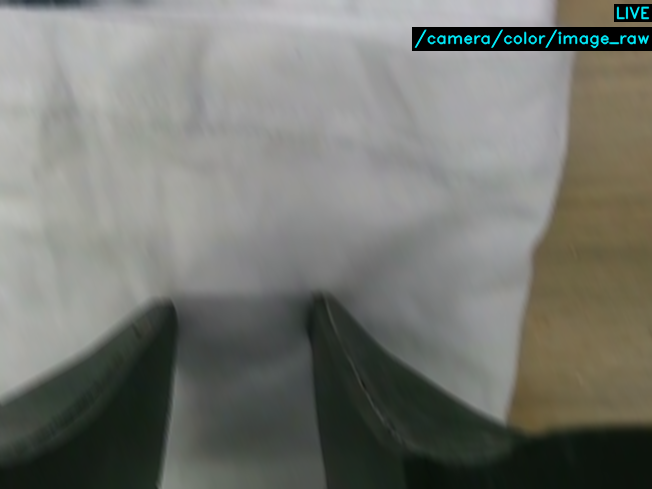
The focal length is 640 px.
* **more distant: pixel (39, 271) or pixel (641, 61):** Pixel (39, 271)
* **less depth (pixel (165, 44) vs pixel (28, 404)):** Pixel (28, 404)
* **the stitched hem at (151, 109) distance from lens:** 14.0 centimetres
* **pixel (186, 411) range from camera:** 15.4 centimetres
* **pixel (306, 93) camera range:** 13.5 centimetres
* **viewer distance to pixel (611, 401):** 14.5 centimetres
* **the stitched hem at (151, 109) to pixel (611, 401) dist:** 12.0 centimetres
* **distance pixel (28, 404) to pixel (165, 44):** 8.5 centimetres
